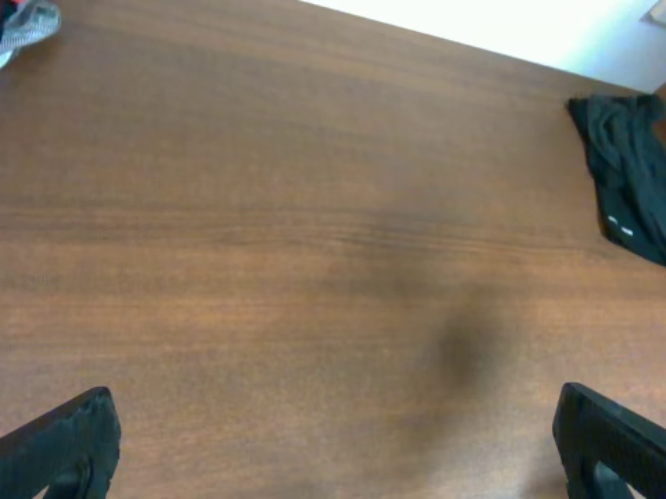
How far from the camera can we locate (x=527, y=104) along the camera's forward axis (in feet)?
2.487

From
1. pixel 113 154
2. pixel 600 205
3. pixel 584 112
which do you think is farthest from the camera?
pixel 584 112

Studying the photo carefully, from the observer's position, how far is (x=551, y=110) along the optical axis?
2.552 ft

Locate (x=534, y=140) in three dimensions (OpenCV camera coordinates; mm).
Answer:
(321, -173, 709)

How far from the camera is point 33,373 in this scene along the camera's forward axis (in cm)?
32.2

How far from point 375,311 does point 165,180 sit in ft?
0.786

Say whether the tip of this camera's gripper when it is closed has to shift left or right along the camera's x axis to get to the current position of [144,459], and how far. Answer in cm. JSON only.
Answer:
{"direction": "left", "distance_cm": 13.4}

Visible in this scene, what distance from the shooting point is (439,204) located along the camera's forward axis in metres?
0.557

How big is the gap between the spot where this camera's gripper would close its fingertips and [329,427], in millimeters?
304

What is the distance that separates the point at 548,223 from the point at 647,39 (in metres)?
0.535

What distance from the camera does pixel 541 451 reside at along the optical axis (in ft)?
1.438

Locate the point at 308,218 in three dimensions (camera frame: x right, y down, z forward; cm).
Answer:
(-2.5, -3.3, 47.4)

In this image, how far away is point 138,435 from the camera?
32.6 cm

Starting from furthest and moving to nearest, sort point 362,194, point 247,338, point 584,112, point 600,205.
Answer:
point 584,112 > point 600,205 > point 362,194 > point 247,338

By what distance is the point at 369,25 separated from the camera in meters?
0.696

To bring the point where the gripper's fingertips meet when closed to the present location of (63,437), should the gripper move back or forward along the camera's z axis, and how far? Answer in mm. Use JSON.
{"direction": "back", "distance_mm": 18}

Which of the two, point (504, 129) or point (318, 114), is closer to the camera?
point (318, 114)

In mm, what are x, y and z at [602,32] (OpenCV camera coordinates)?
(497, -400, 814)

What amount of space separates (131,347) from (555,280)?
1.611 ft

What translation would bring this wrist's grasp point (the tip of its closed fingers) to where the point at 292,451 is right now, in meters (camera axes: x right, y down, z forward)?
(-0.033, 0.127, 0.262)

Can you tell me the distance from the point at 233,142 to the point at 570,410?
45.3cm

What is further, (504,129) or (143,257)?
(504,129)

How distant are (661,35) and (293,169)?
82.4 centimetres

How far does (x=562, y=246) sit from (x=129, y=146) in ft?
1.783

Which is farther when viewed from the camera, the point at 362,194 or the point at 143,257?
the point at 362,194

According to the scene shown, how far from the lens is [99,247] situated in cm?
38.1

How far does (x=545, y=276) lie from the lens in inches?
22.15
